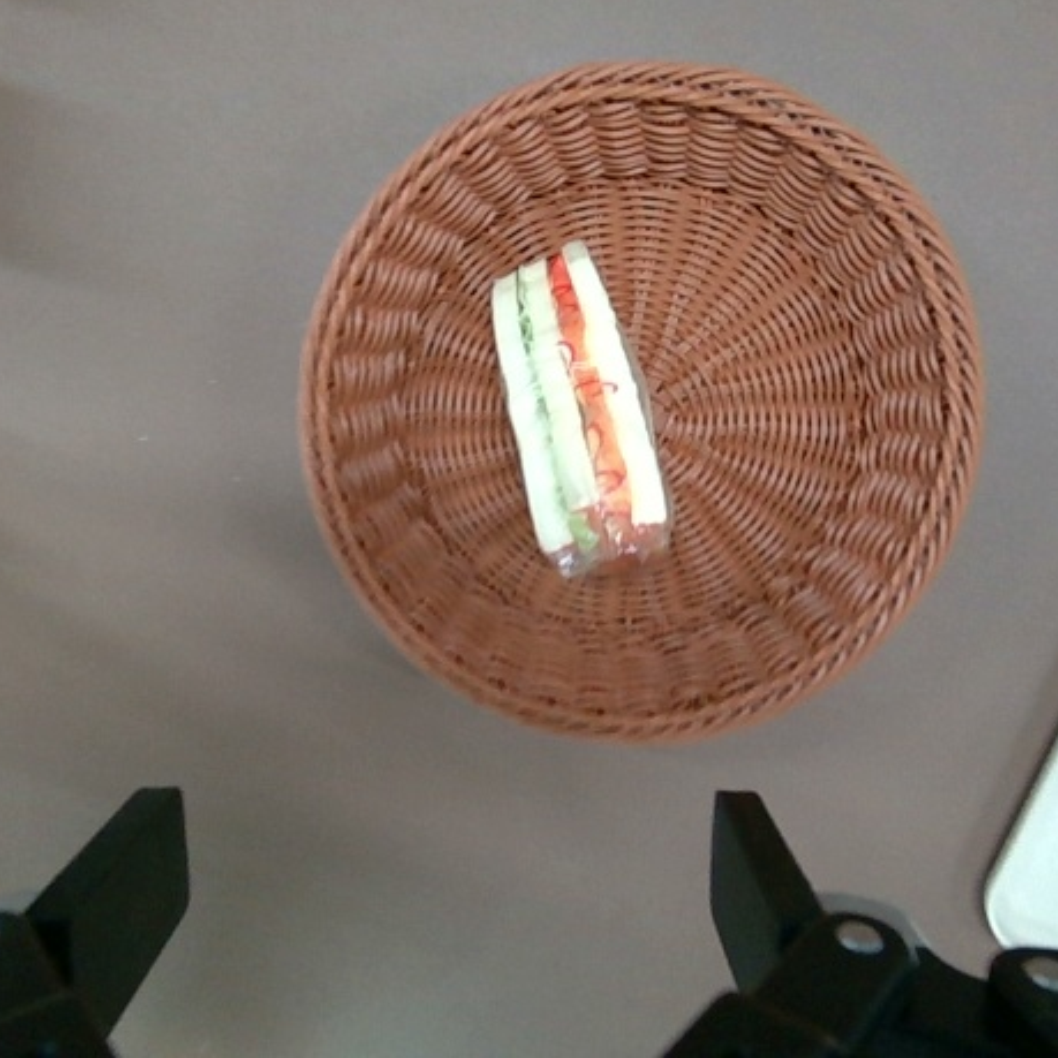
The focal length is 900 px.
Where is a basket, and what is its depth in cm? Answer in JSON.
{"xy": [796, 508], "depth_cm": 42.5}
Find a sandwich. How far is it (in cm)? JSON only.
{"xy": [575, 434], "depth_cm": 33.2}
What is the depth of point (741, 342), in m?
0.410
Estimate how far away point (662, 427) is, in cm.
42.2
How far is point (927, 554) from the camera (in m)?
0.381
